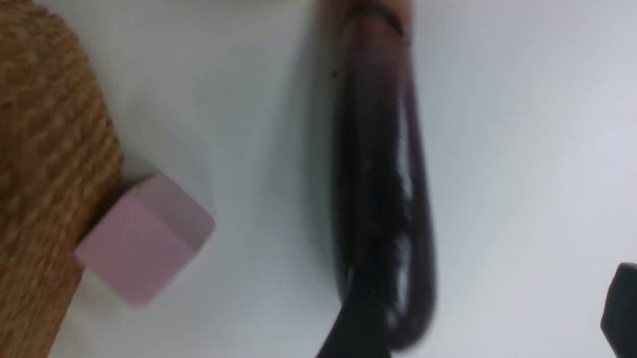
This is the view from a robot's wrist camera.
Jaw opening for the pink cube located at (144, 239)? Report lengths in inches. Just the number.
1.9
What's the depth of the pink cube located at (144, 239) in this frame? Report lengths in inches. Just the number.
6.7
I'd like the distance from the camera to the eggplant located at (382, 188). Report lengths in inches. Just the number.
6.6
